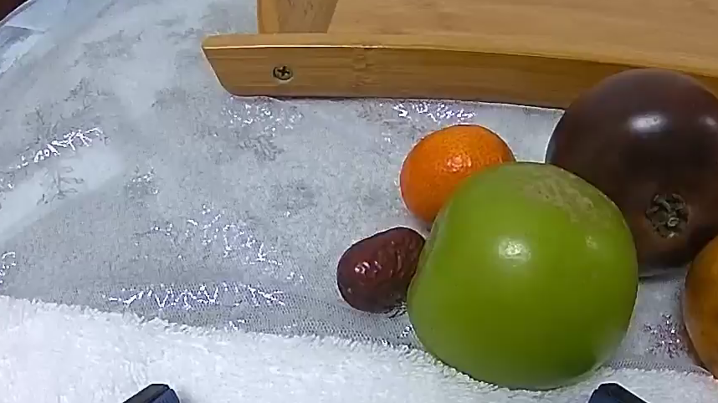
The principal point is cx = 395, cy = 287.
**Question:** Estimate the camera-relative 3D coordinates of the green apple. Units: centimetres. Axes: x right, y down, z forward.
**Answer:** 2.9, 1.1, 13.4

